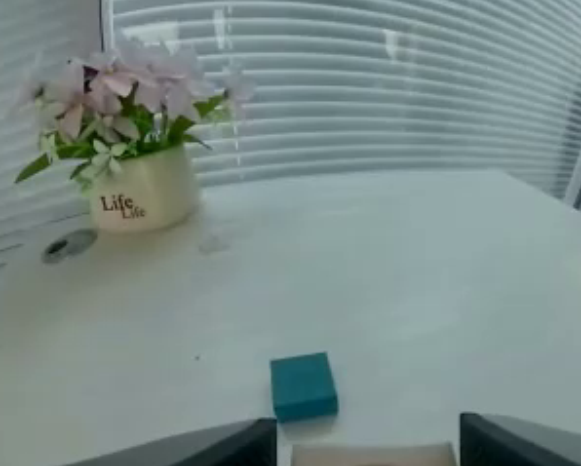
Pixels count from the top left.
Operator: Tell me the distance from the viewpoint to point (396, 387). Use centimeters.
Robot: I'd say 13 centimeters.
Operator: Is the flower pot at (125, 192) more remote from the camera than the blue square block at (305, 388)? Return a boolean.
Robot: true
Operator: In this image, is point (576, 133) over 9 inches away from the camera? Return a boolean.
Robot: true
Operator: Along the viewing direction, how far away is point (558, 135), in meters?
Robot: It's 0.54 meters away.
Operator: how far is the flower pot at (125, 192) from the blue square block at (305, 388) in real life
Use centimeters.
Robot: 27 centimeters or so.
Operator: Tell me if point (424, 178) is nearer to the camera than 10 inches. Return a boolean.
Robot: false
